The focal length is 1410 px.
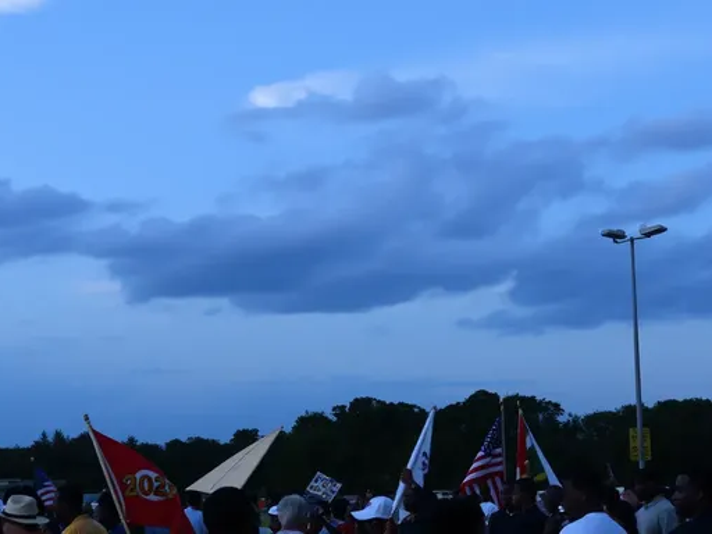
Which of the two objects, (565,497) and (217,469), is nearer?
(565,497)

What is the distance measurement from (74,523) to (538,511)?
197 inches

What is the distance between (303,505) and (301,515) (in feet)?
0.24

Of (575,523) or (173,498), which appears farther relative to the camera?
(173,498)

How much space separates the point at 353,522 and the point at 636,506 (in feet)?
12.1

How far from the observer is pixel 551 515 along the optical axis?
12.4 m

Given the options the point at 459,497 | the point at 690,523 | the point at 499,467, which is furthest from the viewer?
the point at 499,467

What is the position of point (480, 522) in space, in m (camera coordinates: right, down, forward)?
(0.51, 1.04, 5.78)

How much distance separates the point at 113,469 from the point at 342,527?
18.4ft

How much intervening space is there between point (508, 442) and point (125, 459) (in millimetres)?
68572

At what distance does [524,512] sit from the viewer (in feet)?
40.7

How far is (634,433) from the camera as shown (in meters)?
37.0

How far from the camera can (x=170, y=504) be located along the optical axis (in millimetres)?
11451

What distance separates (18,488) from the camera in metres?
13.4

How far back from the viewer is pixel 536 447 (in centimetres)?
2265

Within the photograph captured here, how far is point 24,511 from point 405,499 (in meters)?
4.49

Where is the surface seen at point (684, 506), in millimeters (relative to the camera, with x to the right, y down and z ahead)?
(1755, 1280, 7519)

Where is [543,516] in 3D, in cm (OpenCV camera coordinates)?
(162, 217, 1226)

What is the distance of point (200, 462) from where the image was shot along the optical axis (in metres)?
79.1

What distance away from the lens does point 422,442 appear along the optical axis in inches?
731

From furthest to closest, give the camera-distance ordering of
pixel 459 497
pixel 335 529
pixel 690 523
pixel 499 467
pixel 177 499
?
1. pixel 499 467
2. pixel 335 529
3. pixel 177 499
4. pixel 690 523
5. pixel 459 497

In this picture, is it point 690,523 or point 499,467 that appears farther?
point 499,467

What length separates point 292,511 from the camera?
7.64m
